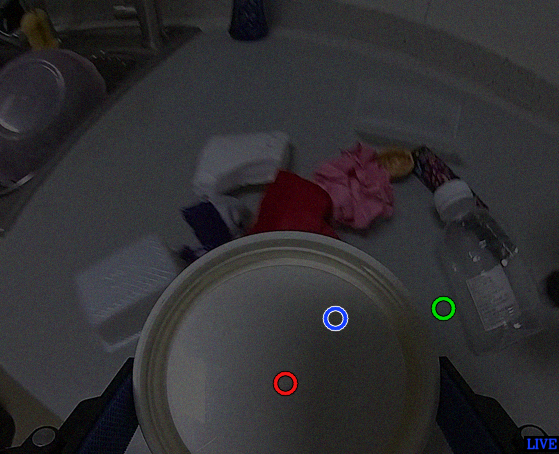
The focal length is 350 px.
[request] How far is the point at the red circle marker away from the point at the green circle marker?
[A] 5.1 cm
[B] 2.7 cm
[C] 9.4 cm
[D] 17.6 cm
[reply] [D]
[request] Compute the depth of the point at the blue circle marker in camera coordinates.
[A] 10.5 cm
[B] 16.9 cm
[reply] [A]
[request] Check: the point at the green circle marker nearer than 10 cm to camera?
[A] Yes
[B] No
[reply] [B]
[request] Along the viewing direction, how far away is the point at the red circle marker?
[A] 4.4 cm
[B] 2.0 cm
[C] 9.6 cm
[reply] [C]
